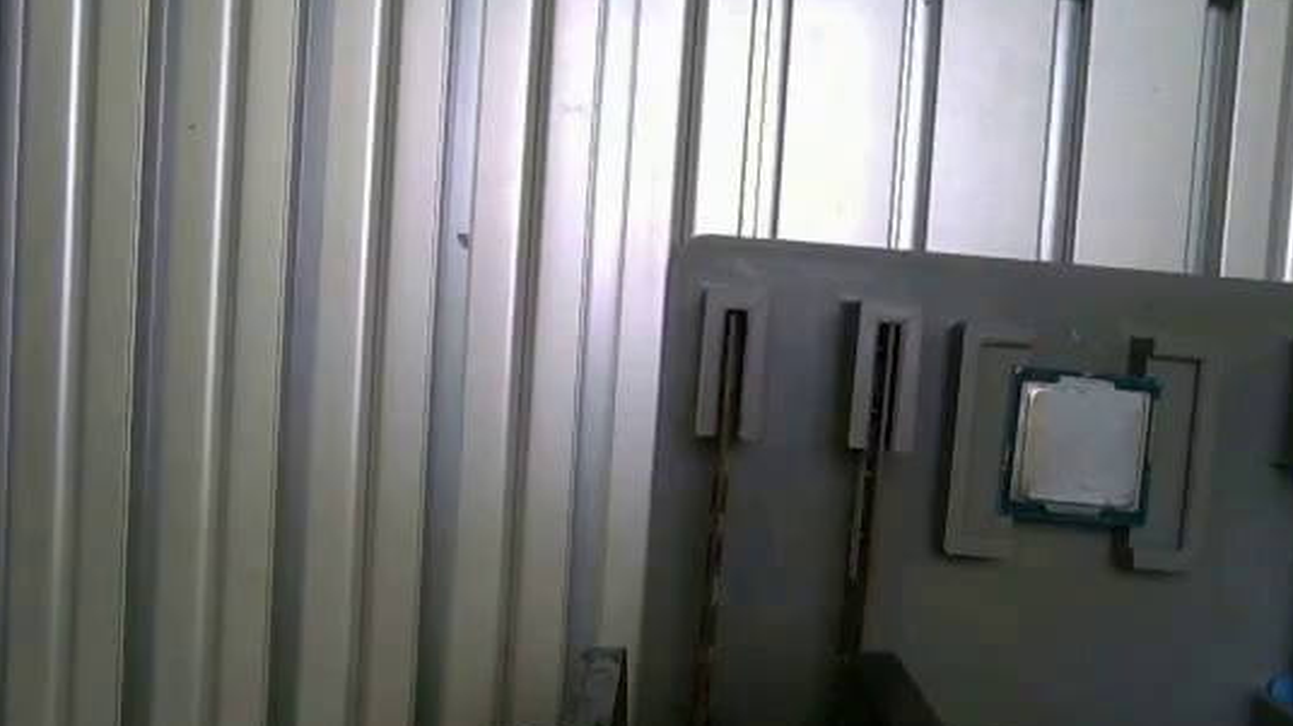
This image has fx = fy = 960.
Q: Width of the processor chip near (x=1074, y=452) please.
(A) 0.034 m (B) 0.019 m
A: A
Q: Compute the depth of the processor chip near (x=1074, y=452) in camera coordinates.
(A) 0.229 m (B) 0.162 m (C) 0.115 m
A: A
